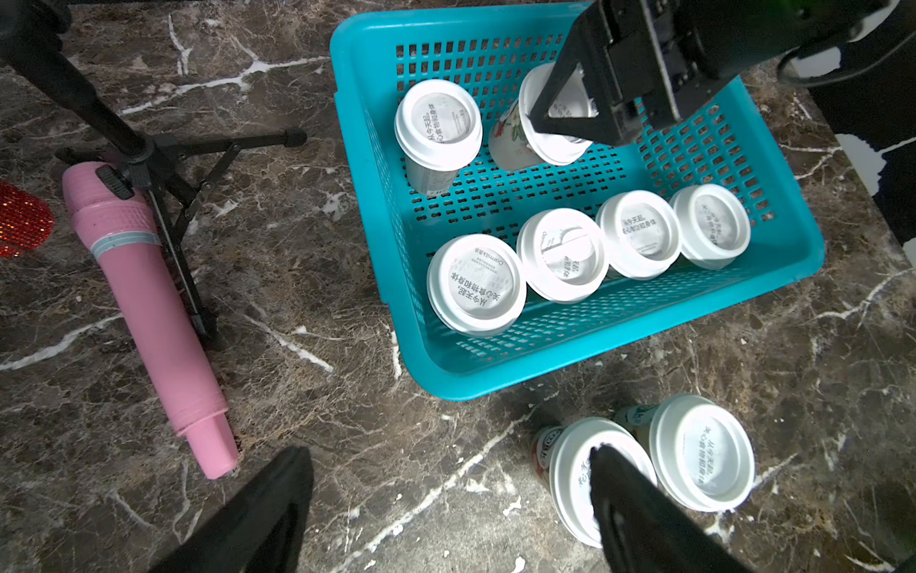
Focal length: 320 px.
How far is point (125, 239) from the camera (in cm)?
22.9
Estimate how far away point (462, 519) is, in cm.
25.5
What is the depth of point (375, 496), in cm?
24.9
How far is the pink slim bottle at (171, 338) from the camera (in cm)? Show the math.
True size ~ 22.9 cm
Opposite edges: (84, 163), (235, 465)
Size in pixels = sqrt((235 - 84)**2 + (465 - 163)**2) = 338 px
Depth = focal length * true size / size in pixels = 320 * 22.9 / 338 = 21.7 cm
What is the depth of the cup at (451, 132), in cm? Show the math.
True size ~ 6.5 cm
Opposite edges: (400, 146), (481, 124)
Size in pixels = sqrt((481 - 400)**2 + (146 - 124)**2) = 84 px
Depth = focal length * true size / size in pixels = 320 * 6.5 / 84 = 24.8 cm
